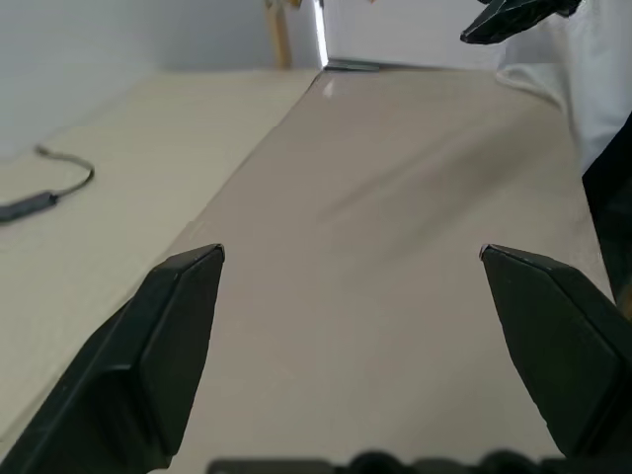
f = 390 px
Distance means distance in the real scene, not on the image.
Operator: Tell me the distance between the spot at pixel column 17, row 380 and the spot at pixel column 445, row 199.
Robot: They're about 40.5 centimeters apart.
Operator: Depth to the spot at pixel column 557, row 366, please.
Robot: The camera is 7.3 centimeters from the spot at pixel column 557, row 366.
Operator: What distance is there between the spot at pixel column 323, row 234 and the spot at pixel column 557, row 366?
Robot: About 29.6 centimeters apart.
Operator: From this vantage point, how far off is the spot at pixel column 563, row 279?
Robot: It's 7.5 centimeters away.
